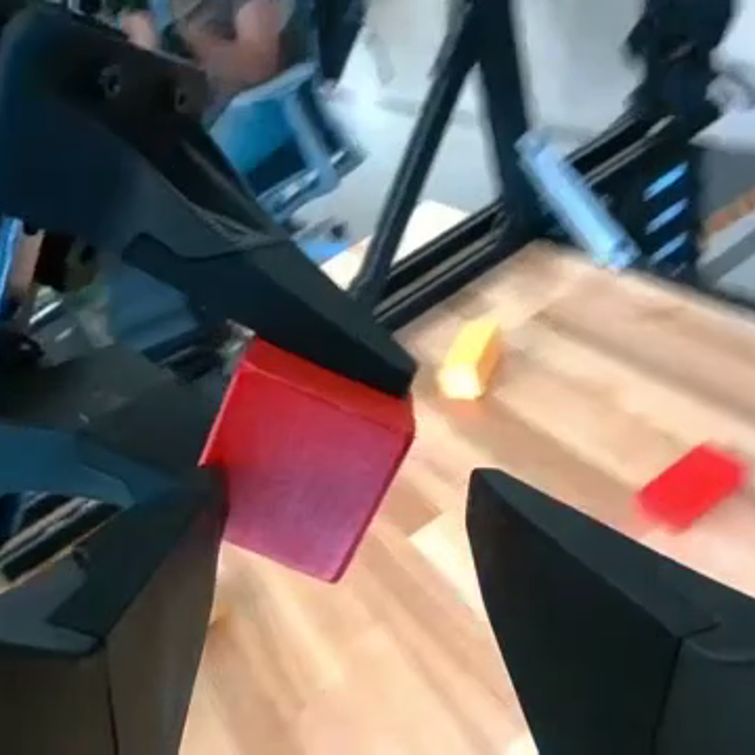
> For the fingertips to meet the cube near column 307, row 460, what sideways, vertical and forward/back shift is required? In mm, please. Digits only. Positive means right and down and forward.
-8, -4, 7
